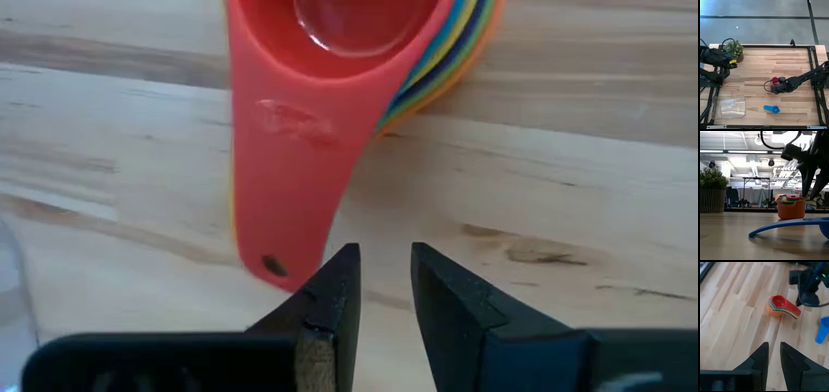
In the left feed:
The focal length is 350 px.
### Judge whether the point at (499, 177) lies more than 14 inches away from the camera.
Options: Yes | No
No

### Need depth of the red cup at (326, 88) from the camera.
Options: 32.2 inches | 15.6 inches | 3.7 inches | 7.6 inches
3.7 inches

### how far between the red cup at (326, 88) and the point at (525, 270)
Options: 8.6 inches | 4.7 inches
4.7 inches

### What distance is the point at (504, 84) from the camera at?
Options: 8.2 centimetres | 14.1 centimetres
14.1 centimetres

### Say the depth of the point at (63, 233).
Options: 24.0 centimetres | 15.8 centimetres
24.0 centimetres

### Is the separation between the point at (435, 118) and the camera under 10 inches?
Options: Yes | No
Yes

